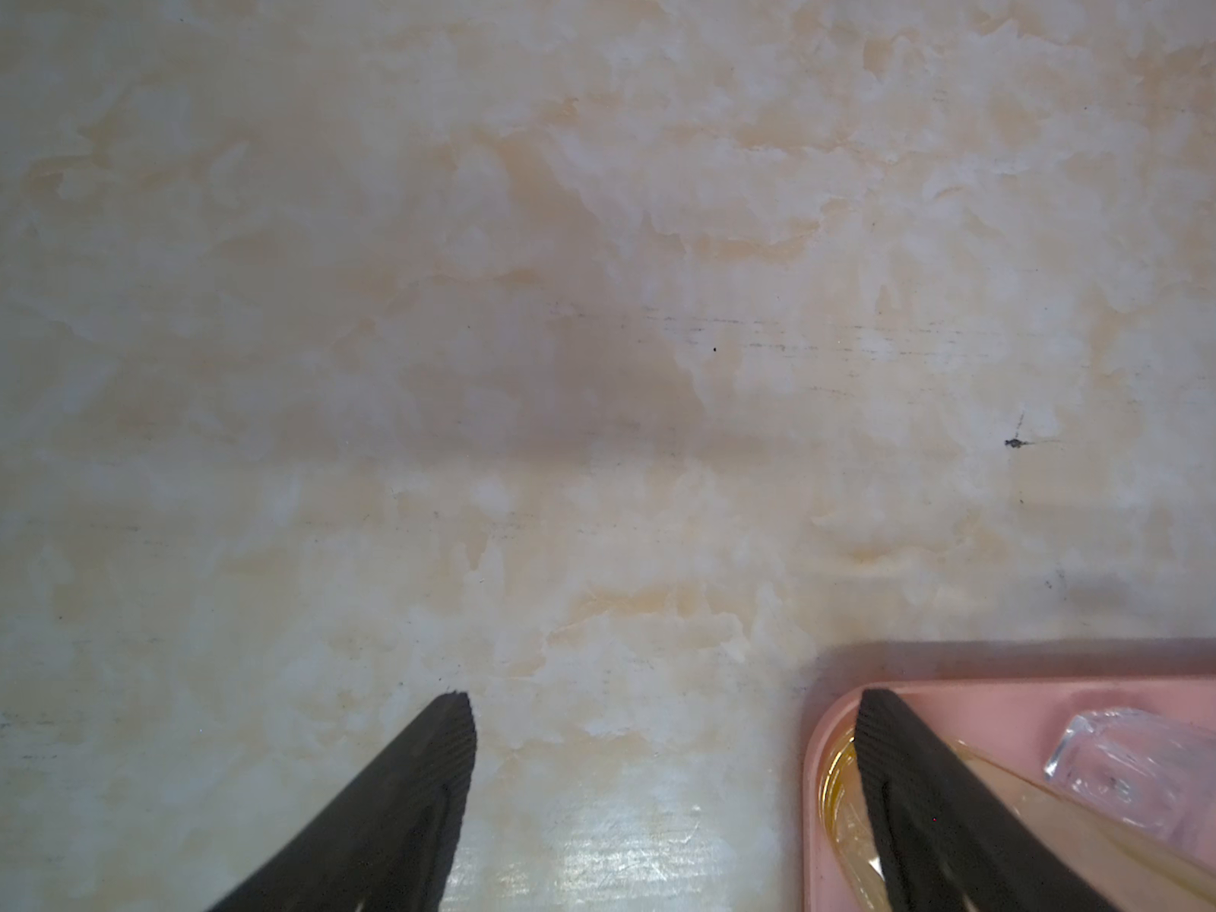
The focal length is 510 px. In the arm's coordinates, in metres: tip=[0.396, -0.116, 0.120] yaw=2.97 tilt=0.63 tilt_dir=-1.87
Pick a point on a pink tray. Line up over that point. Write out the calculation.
Pink tray: at (1009, 717)
Going straight down, the gripper lands at: (629, 618)
Gap right in the picture: about 0.157 m
Gap up in the picture: about -0.040 m
Picture right, in the arm's axes = (cos(yaw), sin(yaw)) = (cos(2.97), sin(2.97)) = (-0.985, 0.171)
Picture up, in the arm's axes = (-sin(yaw), cos(yaw)) = (-0.171, -0.985)
Move = gap right * picture right + gap up * picture up = 0.157 * (-0.985, 0.171) + (-0.040) * (-0.171, -0.985) = (-0.148, 0.066) m
Target = tip + move = (0.396, -0.116) + (-0.148, 0.066) = (0.248, -0.050) m
Length of the move = sqrt((-0.148)^2 + 0.066^2) = 0.162 m
Lined up to begin with (within 0.02 m)? 0.162 >= 0.02, so no
